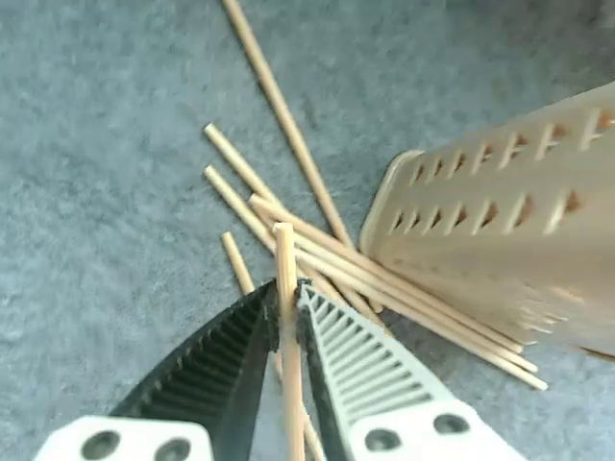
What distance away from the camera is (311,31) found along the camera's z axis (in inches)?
8.83

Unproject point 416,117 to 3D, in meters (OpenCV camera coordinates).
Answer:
(0.061, -0.063, 0.243)

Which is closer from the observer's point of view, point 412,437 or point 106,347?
point 412,437

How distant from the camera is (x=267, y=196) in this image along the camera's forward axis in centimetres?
21.3

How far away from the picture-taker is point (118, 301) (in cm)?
19.9

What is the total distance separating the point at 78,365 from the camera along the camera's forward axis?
19.4 cm

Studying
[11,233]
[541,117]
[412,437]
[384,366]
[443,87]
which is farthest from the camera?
[443,87]

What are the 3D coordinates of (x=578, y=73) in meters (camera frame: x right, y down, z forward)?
(0.173, -0.100, 0.276)

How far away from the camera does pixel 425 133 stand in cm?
24.5

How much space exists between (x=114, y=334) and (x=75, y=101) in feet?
0.348

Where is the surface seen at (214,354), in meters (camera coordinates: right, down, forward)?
(-0.021, 0.029, 0.100)

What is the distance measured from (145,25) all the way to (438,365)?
0.765 ft

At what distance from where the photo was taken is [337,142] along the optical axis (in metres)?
0.230

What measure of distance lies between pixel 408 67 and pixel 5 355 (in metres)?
0.241

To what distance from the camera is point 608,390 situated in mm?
283

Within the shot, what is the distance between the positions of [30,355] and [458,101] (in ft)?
0.826

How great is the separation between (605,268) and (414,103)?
0.526ft

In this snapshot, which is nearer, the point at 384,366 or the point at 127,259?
the point at 384,366

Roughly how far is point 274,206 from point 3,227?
0.117 metres

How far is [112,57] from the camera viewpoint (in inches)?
7.79

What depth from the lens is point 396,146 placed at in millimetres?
240

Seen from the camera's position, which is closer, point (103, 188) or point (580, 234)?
point (580, 234)

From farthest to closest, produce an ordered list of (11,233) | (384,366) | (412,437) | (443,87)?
(443,87) → (11,233) → (384,366) → (412,437)
